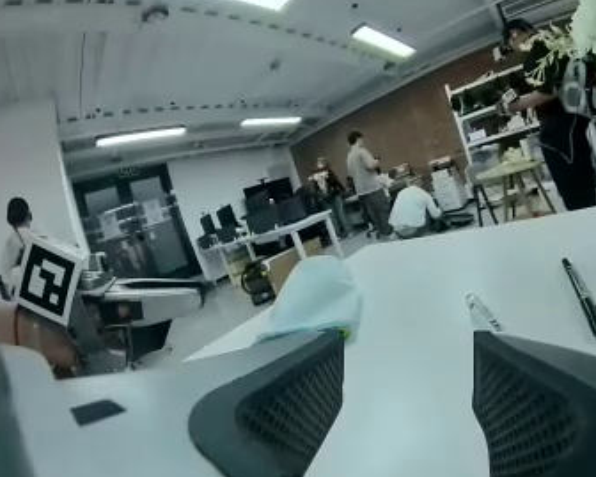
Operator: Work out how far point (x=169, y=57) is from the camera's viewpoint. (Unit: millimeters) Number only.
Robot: 2651
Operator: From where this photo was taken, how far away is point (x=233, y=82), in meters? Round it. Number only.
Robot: 3.65
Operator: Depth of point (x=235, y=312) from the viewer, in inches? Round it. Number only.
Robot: 137
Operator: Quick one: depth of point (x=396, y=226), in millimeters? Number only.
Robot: 3007
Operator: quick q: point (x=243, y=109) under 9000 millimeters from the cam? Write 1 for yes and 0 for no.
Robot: 1
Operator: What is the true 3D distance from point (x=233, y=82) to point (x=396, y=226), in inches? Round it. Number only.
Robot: 119
